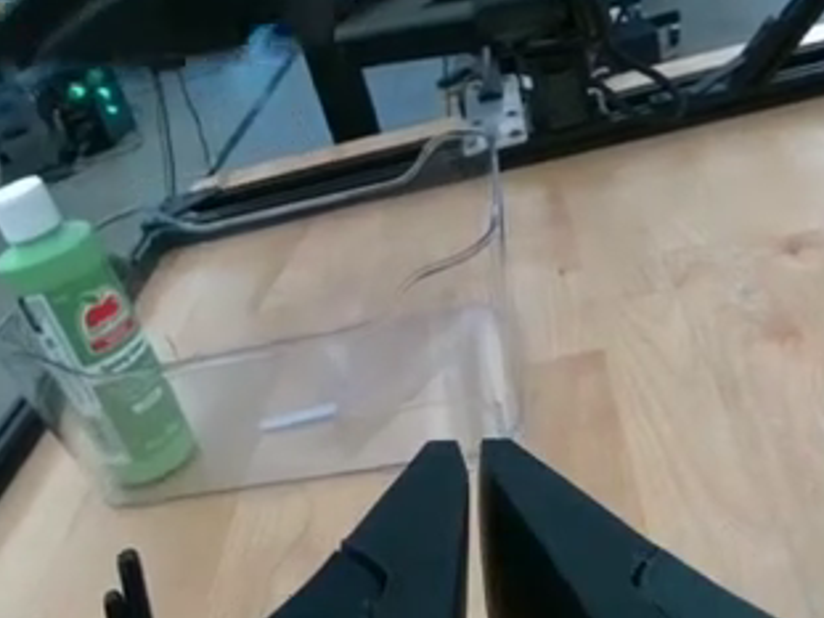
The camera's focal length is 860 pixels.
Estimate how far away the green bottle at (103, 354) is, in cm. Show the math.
Real size ≈ 15.8 cm
Edges: (8, 184), (169, 473)
Apparent size = √((169 − 8)² + (473 − 184)²) = 331 px
Depth = focal length × real size ÷ apparent size = 860 × 15.8 ÷ 331 = 41.1 cm
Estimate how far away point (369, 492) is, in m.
0.404
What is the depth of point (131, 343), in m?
0.424
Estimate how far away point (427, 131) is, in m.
0.782
